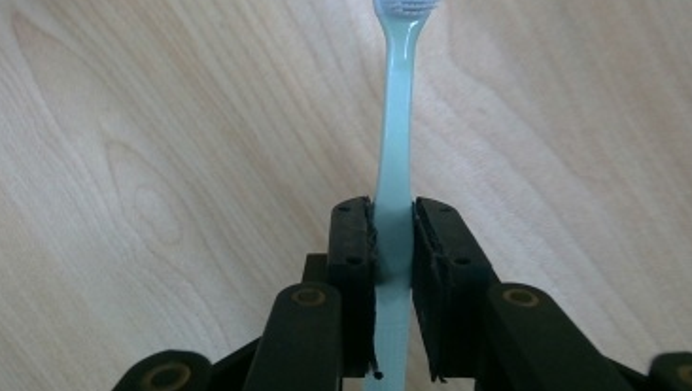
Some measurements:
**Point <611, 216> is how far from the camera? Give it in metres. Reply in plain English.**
Roughly 0.140 m from the viewpoint.

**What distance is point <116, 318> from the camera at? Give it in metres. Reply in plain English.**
0.155 m, roughly.

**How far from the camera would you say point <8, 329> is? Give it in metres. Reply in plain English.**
The depth is 0.159 m.

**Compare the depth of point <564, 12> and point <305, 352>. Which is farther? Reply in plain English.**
It's point <564, 12>.

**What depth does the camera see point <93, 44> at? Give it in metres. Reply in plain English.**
The depth is 0.150 m.

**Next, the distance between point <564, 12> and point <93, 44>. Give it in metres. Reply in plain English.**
0.165 m or so.

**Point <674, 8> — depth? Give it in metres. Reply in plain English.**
0.135 m or so.

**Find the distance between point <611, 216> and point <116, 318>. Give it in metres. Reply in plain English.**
Somewhere around 0.184 m.

